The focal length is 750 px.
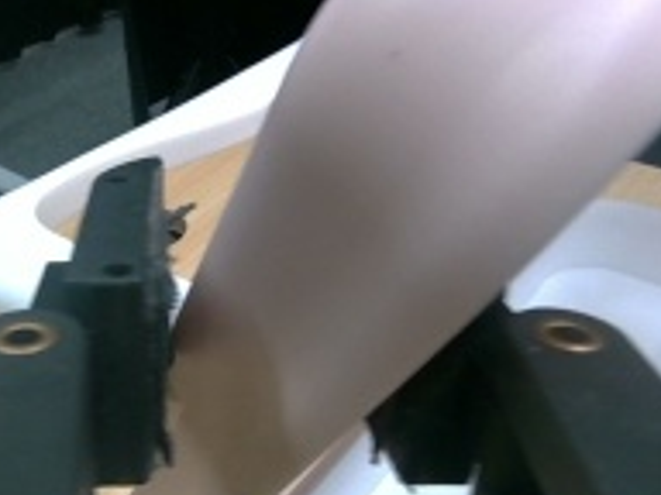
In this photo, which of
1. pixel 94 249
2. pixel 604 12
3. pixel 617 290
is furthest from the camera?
pixel 617 290

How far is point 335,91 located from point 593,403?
36mm

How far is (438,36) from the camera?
0.215 feet

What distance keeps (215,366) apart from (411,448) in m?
0.03

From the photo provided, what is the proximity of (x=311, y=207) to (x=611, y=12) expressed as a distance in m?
0.03

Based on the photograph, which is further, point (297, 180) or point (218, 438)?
point (218, 438)

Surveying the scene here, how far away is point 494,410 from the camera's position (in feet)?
0.27

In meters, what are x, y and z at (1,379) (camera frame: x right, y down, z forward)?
(-0.030, 0.012, 0.065)

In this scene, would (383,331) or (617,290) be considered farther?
(617,290)

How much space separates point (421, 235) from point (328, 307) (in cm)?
1.4

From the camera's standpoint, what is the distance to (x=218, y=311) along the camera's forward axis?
9.0cm

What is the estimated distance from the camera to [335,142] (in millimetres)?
71

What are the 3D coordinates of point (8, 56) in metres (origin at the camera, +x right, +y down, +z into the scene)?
(-1.026, -0.614, 2.253)

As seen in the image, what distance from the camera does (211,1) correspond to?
4.798 ft

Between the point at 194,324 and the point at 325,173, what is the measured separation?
33 millimetres

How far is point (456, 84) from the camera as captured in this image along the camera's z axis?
6.5 cm

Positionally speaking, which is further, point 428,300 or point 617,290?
point 617,290

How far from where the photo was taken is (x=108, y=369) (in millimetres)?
81

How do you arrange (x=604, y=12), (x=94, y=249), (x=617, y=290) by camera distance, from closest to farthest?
(x=604, y=12) < (x=94, y=249) < (x=617, y=290)

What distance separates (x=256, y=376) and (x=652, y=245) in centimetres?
22.6

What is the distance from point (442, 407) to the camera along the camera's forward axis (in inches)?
3.48

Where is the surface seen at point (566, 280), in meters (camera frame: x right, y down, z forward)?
(0.084, 0.012, 0.290)

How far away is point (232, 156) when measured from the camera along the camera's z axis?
22.58 inches
